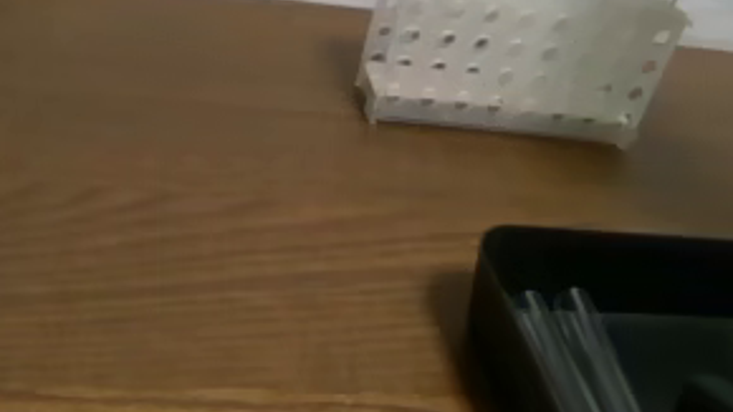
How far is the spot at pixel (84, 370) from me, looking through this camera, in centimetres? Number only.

30.6

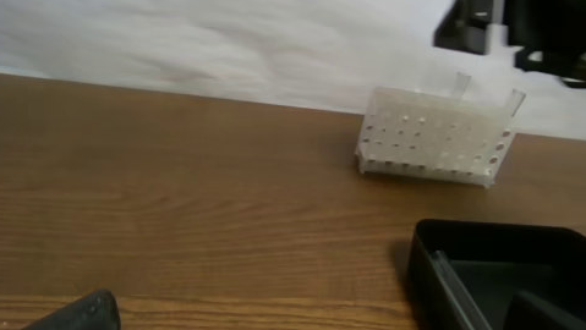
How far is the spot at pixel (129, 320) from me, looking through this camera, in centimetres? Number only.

27.7

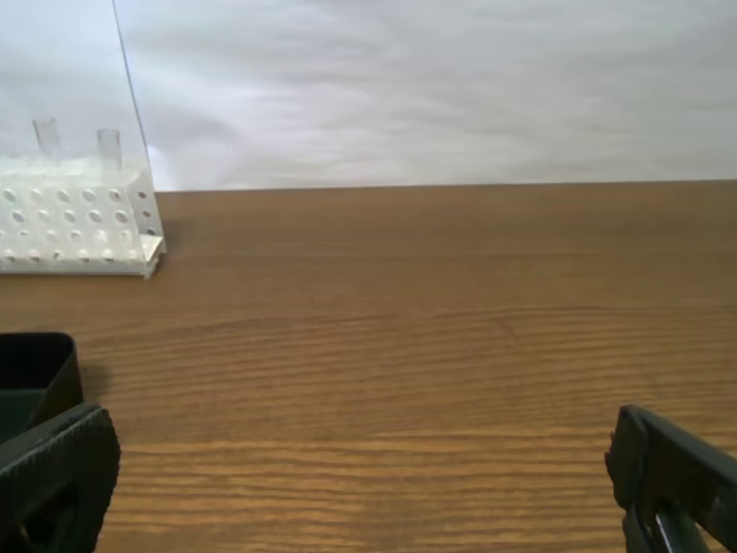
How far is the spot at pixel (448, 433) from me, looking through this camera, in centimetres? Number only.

31.0

